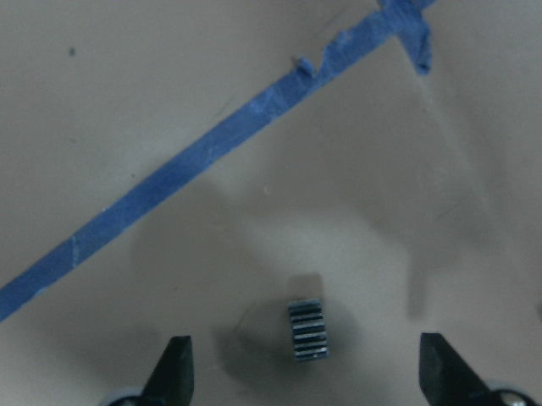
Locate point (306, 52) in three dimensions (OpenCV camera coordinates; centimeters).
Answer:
(1.1, -5.0, 12.8)

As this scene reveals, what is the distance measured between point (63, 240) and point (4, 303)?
0.036 metres

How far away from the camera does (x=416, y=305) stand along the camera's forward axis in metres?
0.162

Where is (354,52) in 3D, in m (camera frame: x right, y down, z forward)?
(0.027, -0.050, 0.129)

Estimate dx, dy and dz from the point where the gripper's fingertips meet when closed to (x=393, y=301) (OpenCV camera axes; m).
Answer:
(0.037, -0.018, 0.000)

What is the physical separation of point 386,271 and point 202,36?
10.9 cm

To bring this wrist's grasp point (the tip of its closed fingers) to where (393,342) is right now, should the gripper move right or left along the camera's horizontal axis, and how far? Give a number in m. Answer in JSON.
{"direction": "right", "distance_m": 0.039}

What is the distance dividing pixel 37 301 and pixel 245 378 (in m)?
0.088

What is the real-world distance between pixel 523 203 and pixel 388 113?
6.6 centimetres

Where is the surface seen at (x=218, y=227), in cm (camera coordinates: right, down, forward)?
(-2.0, 0.9, 14.5)

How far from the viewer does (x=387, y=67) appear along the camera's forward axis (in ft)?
0.432

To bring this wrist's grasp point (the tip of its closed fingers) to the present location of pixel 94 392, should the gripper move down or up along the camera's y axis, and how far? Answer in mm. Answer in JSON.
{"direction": "down", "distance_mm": 22}

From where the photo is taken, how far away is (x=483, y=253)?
156 mm

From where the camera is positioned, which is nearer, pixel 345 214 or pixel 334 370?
pixel 345 214

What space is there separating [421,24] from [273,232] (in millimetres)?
86

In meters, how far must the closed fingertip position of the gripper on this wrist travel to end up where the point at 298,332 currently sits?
0.016

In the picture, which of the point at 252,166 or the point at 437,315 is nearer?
the point at 252,166

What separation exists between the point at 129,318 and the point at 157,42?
0.103 metres

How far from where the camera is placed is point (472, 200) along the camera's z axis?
0.149 m

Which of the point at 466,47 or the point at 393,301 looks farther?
the point at 393,301

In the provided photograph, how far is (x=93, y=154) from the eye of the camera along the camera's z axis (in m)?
0.134

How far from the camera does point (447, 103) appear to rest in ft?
0.449

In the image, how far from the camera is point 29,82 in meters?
0.125

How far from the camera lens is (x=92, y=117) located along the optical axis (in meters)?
0.130

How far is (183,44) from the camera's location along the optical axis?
0.410 feet
